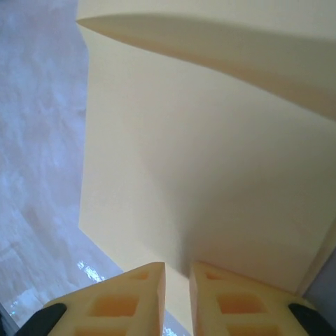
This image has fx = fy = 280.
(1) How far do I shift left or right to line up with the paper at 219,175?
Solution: Right 11 millimetres.
